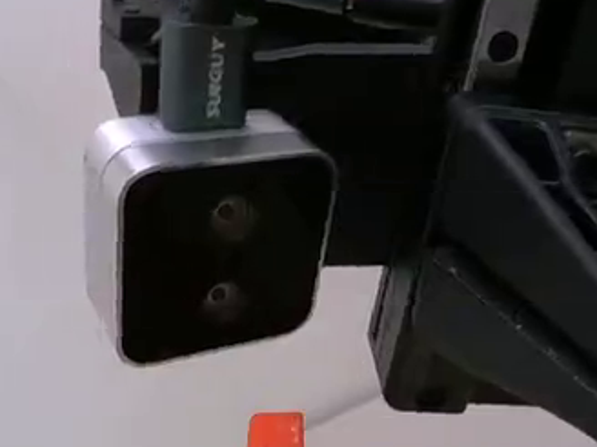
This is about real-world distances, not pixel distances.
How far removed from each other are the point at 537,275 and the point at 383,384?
0.185ft

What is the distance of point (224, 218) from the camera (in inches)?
4.79

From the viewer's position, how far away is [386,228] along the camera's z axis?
161mm

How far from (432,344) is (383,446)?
0.823 metres

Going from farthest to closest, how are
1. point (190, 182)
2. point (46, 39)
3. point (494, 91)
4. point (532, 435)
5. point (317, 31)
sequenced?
1. point (46, 39)
2. point (532, 435)
3. point (317, 31)
4. point (494, 91)
5. point (190, 182)

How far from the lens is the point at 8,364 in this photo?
63.1 cm

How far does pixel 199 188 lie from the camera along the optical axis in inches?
4.55

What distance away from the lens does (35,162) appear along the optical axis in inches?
33.33

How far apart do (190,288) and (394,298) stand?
4.9 cm

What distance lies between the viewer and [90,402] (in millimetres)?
707

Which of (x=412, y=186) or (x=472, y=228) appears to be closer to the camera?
(x=472, y=228)

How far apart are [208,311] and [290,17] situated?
9.2 cm

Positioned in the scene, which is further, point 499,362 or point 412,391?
point 412,391

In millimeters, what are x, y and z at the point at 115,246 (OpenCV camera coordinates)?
(-29, 4, 113)

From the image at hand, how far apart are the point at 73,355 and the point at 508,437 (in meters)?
0.489

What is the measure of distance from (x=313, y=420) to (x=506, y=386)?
0.955 meters

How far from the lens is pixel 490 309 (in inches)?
4.69

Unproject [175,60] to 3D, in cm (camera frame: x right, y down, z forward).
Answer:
(-2.0, -2.6, 11.5)

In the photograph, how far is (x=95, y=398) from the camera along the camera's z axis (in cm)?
71.6

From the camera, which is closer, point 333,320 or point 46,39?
point 46,39

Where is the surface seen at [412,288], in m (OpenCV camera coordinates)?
(0.023, 0.013, 0.141)

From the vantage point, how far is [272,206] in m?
0.126

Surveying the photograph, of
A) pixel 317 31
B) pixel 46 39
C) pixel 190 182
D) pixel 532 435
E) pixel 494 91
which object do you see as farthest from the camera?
pixel 46 39
